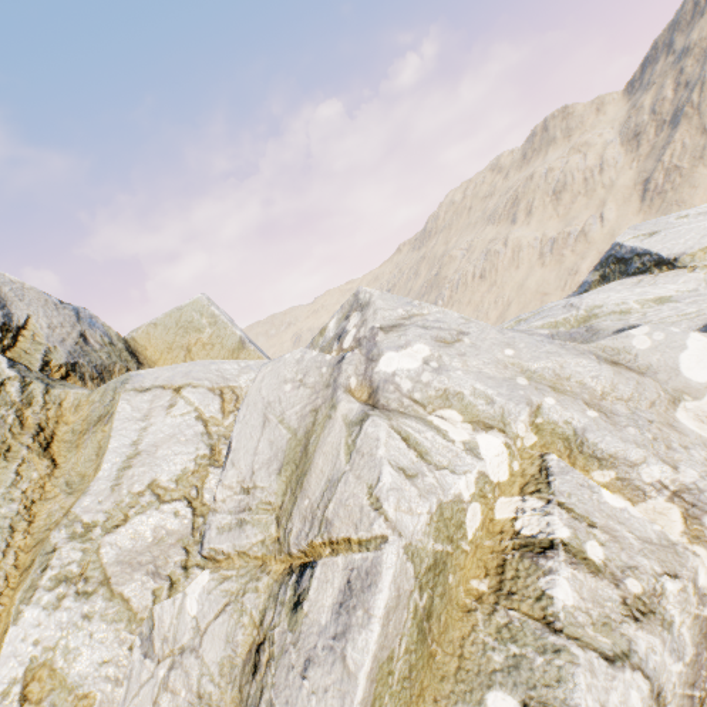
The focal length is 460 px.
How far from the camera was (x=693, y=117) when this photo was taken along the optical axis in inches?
2246

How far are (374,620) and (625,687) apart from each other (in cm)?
183

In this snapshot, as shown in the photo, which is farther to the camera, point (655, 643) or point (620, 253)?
point (620, 253)

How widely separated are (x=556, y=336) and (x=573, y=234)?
6676 centimetres

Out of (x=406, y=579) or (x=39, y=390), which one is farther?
(x=39, y=390)

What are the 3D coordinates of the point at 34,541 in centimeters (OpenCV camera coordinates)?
(-548, 324, 763)

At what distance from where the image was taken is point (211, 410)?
30.3 feet

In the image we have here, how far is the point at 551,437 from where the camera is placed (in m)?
4.85

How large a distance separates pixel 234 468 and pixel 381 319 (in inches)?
121

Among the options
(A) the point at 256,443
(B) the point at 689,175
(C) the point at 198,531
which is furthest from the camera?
(B) the point at 689,175

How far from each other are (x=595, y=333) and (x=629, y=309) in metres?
8.17

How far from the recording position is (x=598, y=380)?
5.20 m

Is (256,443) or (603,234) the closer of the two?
(256,443)

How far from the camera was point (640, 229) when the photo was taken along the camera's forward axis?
16.3 meters

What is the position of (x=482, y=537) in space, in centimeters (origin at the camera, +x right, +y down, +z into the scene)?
(132, 188, 458)

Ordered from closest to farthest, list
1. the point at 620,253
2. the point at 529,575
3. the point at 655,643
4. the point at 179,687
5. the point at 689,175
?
the point at 655,643
the point at 529,575
the point at 179,687
the point at 620,253
the point at 689,175

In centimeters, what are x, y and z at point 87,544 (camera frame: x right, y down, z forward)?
(-436, 314, 728)

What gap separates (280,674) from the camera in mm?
4208

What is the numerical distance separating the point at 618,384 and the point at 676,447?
902 mm

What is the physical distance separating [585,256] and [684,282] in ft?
168

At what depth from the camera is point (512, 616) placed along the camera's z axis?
3.85 m

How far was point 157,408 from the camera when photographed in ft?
29.8

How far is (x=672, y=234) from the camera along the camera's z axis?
15053mm
